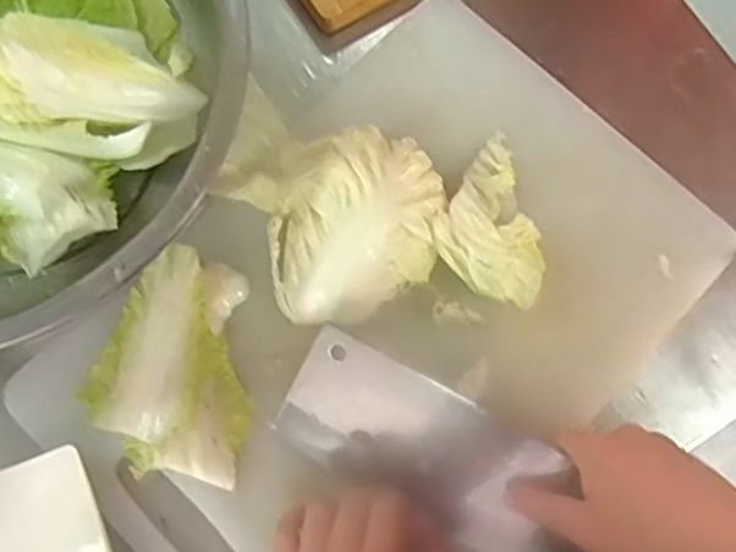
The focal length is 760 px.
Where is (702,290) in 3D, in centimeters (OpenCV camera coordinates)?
(25.1, 1.1, 57.4)

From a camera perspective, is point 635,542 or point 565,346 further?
point 565,346

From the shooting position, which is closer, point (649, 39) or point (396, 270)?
point (396, 270)

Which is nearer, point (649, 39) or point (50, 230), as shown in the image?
point (50, 230)

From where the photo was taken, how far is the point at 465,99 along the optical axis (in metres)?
0.606

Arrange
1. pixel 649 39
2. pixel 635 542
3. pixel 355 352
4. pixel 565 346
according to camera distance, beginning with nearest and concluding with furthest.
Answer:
pixel 635 542
pixel 355 352
pixel 565 346
pixel 649 39

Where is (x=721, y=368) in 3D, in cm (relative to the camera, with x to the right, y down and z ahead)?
(26.4, 6.9, 56.9)

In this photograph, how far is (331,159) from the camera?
0.525 metres

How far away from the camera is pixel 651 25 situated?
0.646 metres

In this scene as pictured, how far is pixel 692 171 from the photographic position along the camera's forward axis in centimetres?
60.5

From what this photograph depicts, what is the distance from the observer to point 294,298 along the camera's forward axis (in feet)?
1.754

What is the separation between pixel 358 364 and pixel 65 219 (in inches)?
8.99

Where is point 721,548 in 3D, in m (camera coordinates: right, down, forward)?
(0.184, 0.142, 0.397)

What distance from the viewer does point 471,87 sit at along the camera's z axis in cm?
60.5

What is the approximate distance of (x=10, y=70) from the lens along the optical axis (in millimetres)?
493

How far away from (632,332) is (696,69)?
0.236 metres

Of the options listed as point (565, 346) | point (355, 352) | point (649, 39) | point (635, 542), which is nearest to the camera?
point (635, 542)

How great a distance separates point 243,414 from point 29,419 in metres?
0.151

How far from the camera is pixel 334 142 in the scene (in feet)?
1.768

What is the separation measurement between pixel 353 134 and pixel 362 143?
1.3 centimetres

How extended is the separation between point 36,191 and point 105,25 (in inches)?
6.59

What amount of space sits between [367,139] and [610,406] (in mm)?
259

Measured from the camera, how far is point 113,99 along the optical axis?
1.699 feet
